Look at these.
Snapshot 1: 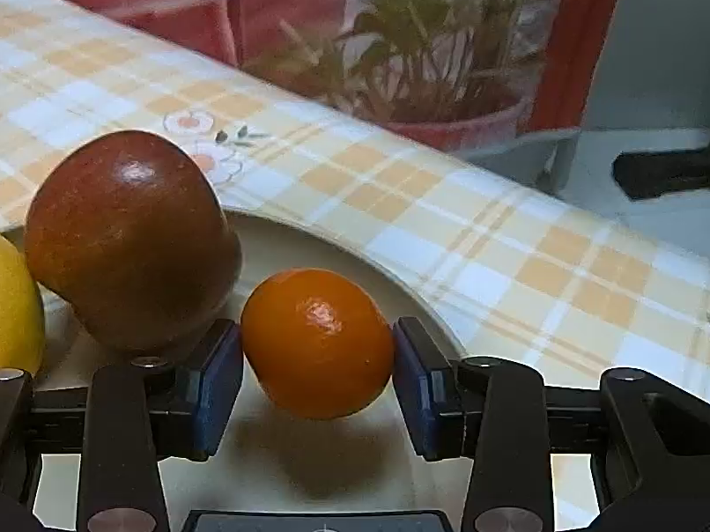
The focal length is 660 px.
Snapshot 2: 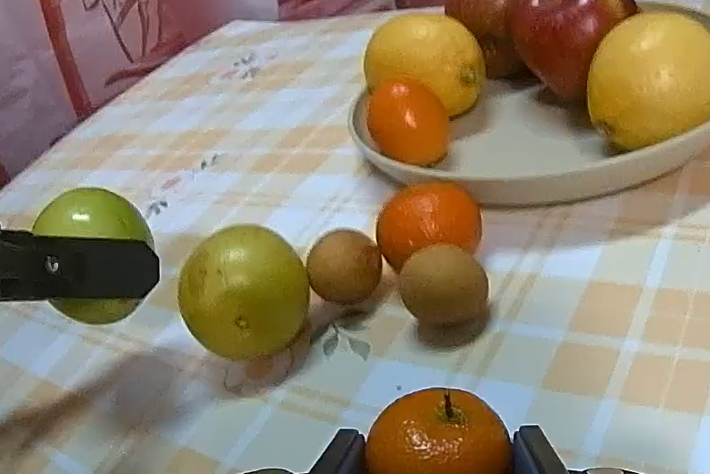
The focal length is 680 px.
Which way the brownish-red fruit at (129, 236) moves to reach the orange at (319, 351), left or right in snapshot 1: right.
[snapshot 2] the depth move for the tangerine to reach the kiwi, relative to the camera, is farther
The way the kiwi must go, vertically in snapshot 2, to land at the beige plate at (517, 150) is up.
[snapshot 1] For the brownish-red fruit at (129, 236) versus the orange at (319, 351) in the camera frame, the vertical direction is up.
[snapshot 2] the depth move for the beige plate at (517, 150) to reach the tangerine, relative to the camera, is closer
